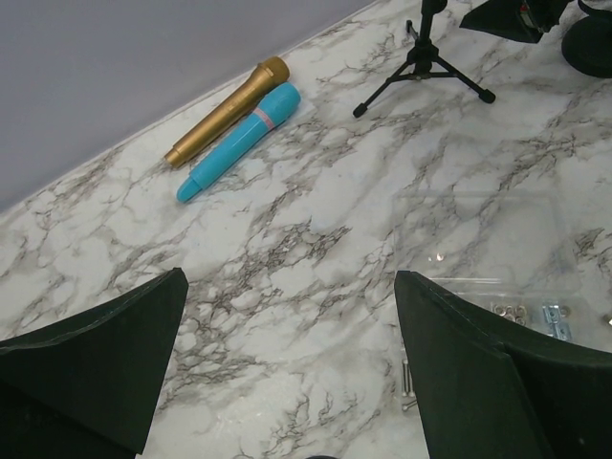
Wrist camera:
<question>Distance of the gold microphone located at (x=228, y=111) from the lens? Measure in cm. A rough figure will do. Don't use digits.</question>
<answer>Fifty-six centimetres.</answer>
<question>Straight-line distance, the blue microphone located at (x=241, y=139) to the gold microphone located at (x=228, y=111)? Measure in cm. A rough figure will do. Don't use digits.</question>
<answer>Six centimetres.</answer>
<question>Depth of the spot at pixel (x=433, y=302) from the viewer? Measure in cm. A rough figure will do. Don't use digits.</question>
<answer>Eleven centimetres.</answer>
<question>I'd like the distance from the camera to the blue microphone located at (x=241, y=139). Measure in cm. A rough figure will do. Don't use digits.</question>
<answer>Fifty-four centimetres.</answer>
<question>How much distance separates the camera from the spot at pixel (x=4, y=195)? Measure in cm. A rough figure will do. Don't use digits.</question>
<answer>Fifty-eight centimetres.</answer>
<question>the camera and the spot at pixel (x=83, y=163) more than 100 centimetres apart? Answer yes or no.</question>
<answer>No.</answer>
<question>Find the distance between the spot at pixel (x=440, y=33) and the camera. Measure in cm. A rough figure will do. Don't use digits.</question>
<answer>Sixty centimetres.</answer>
